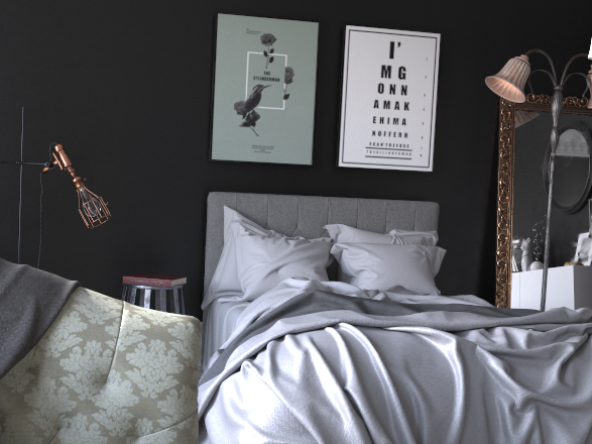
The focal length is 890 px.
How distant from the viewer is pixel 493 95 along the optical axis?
7.13 m

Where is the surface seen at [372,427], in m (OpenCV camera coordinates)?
(0.33, 0.88, 3.81)

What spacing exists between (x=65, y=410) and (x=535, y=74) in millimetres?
5705

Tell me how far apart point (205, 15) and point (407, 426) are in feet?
12.3

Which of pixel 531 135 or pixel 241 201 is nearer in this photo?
pixel 241 201

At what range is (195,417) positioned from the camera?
2496 millimetres

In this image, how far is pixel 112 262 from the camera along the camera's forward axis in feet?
21.1

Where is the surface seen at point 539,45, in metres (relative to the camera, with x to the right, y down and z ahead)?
(1.92, -1.39, 7.21)

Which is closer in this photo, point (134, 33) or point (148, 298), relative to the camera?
point (148, 298)

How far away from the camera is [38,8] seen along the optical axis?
6.22 metres

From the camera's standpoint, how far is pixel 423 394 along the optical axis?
4.05m

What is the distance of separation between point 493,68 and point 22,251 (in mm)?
3854

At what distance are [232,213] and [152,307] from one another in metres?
0.92

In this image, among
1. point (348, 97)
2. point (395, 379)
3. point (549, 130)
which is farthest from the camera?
point (549, 130)

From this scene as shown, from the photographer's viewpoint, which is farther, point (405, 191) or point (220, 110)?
point (405, 191)

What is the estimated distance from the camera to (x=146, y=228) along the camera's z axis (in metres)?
6.48

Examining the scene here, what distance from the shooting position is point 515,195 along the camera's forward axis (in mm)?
7114

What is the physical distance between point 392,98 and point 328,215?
1.04m

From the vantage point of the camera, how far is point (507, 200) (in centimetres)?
707

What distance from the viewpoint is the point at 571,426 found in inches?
163

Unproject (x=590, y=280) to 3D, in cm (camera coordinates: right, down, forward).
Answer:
(236, 47, 726)

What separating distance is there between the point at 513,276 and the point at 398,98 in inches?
65.8

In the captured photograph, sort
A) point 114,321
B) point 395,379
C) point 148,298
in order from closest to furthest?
1. point 114,321
2. point 395,379
3. point 148,298
